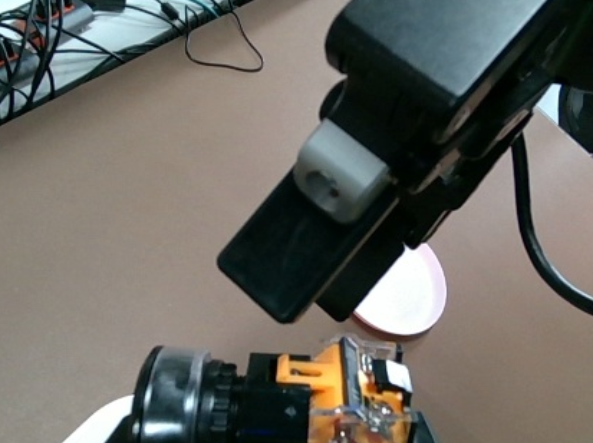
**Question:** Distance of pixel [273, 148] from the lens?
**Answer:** 35in

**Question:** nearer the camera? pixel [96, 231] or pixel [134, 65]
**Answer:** Pixel [96, 231]

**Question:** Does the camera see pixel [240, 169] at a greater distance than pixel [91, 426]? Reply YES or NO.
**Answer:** YES

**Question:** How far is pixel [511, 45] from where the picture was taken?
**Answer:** 5in

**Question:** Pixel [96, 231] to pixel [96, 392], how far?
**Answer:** 8in

